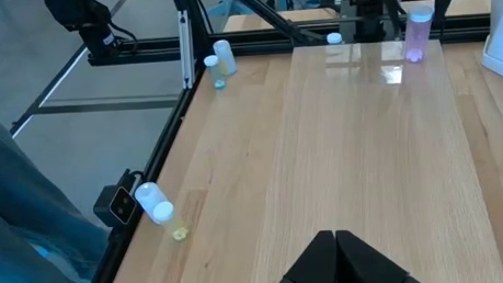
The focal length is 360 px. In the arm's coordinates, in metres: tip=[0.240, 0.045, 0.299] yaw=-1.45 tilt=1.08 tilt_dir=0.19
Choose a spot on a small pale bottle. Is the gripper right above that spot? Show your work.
Small pale bottle: at (169, 219)
Where the gripper would land: below the image
Error right in the image ≈ -0.225 m
Error up in the image ≈ 0.213 m
Image right, in the arm's axes = (cos(yaw), sin(yaw)) = (cos(-1.45), sin(-1.45)) = (0.121, -0.993)
Image up, in the arm's axes = (-sin(yaw), cos(yaw)) = (0.993, 0.121)
Move = error right × image right + error up × image up = -0.225 × (0.121, -0.993) + 0.213 × (0.993, 0.121) = (0.184, 0.249) m
New position = tip + move = (0.240, 0.045) + (0.184, 0.249) = (0.424, 0.294) m
Length of the move = √(0.184² + 0.249²) = 0.310 m
Lined up (within 0.02 m)? 0.310 ≥ 0.02, so no
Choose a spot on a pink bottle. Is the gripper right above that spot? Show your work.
Pink bottle: at (420, 15)
Where the gripper would land: below the image
Error right in the image ≈ 0.107 m
Error up in the image ≈ 0.349 m
Image right, in the arm's axes = (cos(yaw), sin(yaw)) = (cos(-1.45), sin(-1.45)) = (0.121, -0.993)
Image up, in the arm's axes = (-sin(yaw), cos(yaw)) = (0.993, 0.121)
Move = error right × image right + error up × image up = 0.107 × (0.121, -0.993) + 0.349 × (0.993, 0.121) = (0.360, -0.064) m
New position = tip + move = (0.240, 0.045) + (0.360, -0.064) = (0.600, -0.019) m
Length of the move = √(0.360² + (-0.064)²) = 0.366 m
Lined up (within 0.02 m)? 0.366 ≥ 0.02, so no
